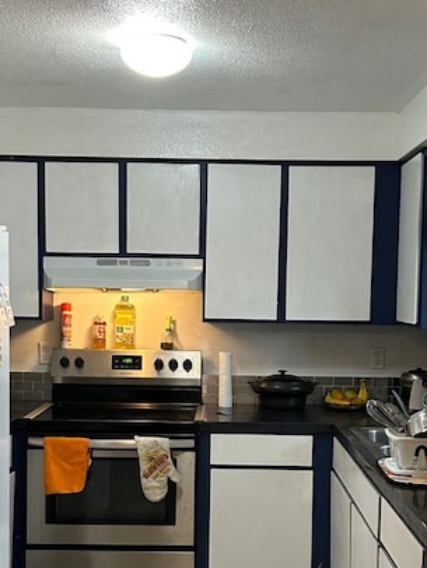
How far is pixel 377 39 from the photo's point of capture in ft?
10.1

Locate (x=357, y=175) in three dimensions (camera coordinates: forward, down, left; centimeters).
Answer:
(418, -53, -71)

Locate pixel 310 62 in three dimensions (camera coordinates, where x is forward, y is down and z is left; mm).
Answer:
(3372, -858, -379)

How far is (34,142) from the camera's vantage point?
4.27m

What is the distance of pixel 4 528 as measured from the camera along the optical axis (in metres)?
2.80

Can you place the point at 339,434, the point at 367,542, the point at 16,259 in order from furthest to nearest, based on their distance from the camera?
the point at 16,259
the point at 339,434
the point at 367,542

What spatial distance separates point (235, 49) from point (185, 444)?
1.67 meters

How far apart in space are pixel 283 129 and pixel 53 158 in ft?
3.74

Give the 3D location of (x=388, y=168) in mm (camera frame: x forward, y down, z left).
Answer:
(4178, -561, -861)

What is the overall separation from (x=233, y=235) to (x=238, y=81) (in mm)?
793

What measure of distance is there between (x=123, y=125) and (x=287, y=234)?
3.21 feet

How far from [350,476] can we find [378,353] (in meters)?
1.28

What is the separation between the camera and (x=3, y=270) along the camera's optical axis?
110 inches

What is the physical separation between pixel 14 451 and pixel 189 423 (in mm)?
796

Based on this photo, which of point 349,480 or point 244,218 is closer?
point 349,480

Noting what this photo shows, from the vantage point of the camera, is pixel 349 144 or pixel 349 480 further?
pixel 349 144

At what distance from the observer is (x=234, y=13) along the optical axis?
9.23ft

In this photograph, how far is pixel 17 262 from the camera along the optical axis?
418 cm

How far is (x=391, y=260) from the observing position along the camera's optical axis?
13.6ft

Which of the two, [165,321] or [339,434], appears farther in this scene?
[165,321]

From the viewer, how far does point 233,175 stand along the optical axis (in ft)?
13.8

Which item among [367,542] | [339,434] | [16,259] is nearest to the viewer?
[367,542]

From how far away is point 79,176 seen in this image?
423 centimetres
